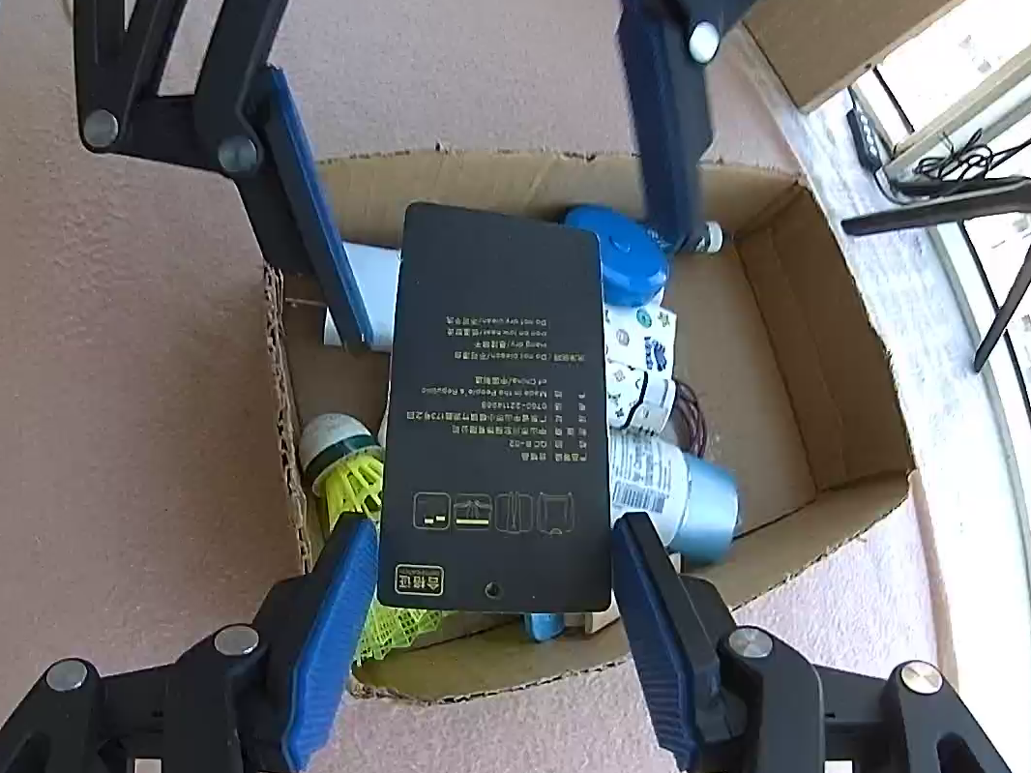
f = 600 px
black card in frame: yes
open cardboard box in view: yes
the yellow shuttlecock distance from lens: 189 mm
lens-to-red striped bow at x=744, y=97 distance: no red striped bow visible
